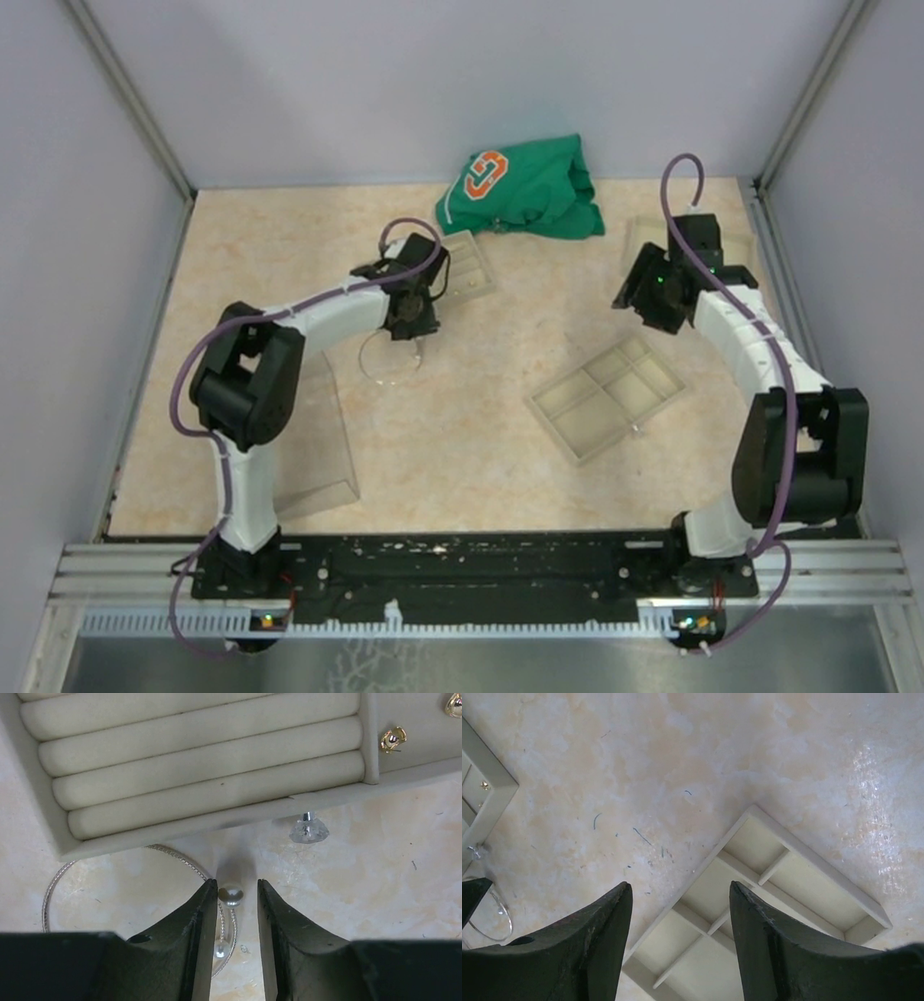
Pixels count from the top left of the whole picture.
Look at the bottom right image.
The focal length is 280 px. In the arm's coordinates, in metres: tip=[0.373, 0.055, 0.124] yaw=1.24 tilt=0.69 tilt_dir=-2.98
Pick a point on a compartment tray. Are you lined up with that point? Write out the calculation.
Compartment tray: pixel (826, 867)
Going straight down, the gripper lands at: (720, 847)
Error right in the image ≈ 0.081 m
Error up in the image ≈ -0.011 m
Image right, in the arm's axes = (cos(yaw), sin(yaw)) = (cos(1.24), sin(1.24)) = (0.325, 0.946)
Image up, in the arm's axes = (-sin(yaw), cos(yaw)) = (-0.946, 0.325)
Move = error right × image right + error up × image up = 0.081 × (0.325, 0.946) + (-0.011) × (-0.946, 0.325) = (0.037, 0.073) m
Target = tip + move = (0.373, 0.055) + (0.037, 0.073) = (0.410, 0.128) m
Distance to move = √(0.037² + 0.073²) = 0.082 m
Lined up (within 0.02 m)? 0.082 ≥ 0.02, so no
